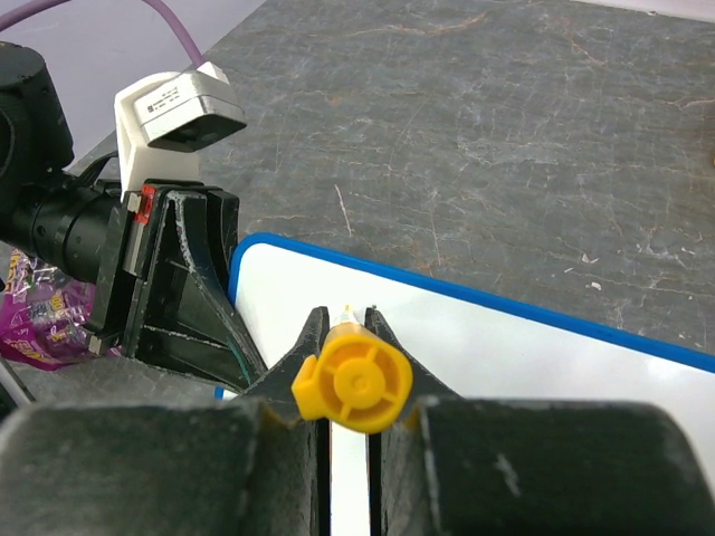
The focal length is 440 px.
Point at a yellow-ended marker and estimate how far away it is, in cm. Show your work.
Position in the image: (355, 385)
Edges: (328, 418), (387, 343)
Size in the image = sqrt((387 - 328)^2 + (418 - 343)^2) = 95 px
True size: about 1.5 cm
Depth = focal length * true size / size in the image = 440 * 1.5 / 95 = 6.9 cm
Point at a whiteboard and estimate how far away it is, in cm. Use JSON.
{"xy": [493, 346], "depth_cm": 19.8}
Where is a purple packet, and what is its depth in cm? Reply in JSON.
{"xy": [46, 309], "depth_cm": 35.2}
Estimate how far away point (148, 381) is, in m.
0.38
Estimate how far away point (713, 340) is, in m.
0.30
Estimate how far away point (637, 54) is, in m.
0.45
